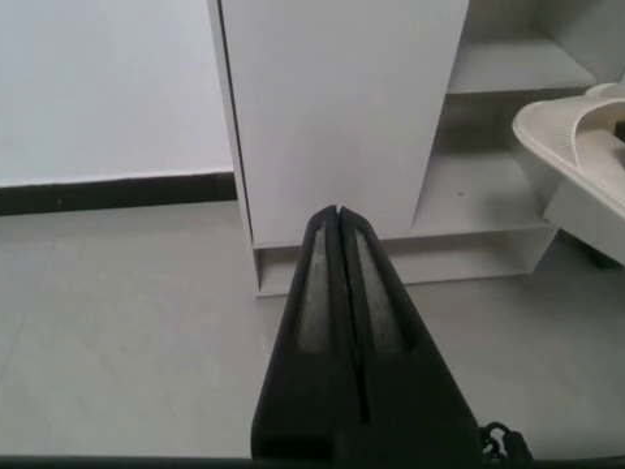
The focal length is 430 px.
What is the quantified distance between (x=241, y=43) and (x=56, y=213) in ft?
1.79

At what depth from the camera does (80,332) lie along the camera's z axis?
59.7 centimetres

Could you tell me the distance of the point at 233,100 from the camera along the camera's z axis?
399 millimetres

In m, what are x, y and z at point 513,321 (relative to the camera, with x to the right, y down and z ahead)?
(0.297, 0.128, 0.632)

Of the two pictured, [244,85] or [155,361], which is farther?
[155,361]

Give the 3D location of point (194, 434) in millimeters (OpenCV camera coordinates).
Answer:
(-146, 247, 517)

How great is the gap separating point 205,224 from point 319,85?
15.36 inches

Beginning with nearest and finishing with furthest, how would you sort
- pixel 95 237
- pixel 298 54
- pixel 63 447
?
pixel 298 54
pixel 63 447
pixel 95 237

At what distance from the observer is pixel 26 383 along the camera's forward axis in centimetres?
55.1

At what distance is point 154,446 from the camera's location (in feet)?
1.67

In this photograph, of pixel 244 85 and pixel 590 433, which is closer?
pixel 244 85

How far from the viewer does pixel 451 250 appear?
687 millimetres

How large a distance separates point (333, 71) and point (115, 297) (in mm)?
469

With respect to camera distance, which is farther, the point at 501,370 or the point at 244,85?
the point at 501,370

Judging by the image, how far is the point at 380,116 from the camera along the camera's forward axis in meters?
0.43

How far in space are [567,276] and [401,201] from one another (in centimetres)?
35.0

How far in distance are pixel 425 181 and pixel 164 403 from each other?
474 mm

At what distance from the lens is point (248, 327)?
610 millimetres

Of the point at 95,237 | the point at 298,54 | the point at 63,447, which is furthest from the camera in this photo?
the point at 95,237

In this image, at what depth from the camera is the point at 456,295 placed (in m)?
0.66

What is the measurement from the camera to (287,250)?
66.6 cm

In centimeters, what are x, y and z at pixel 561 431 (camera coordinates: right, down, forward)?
(31.3, 24.8, 53.2)

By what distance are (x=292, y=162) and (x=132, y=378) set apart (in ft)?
1.19
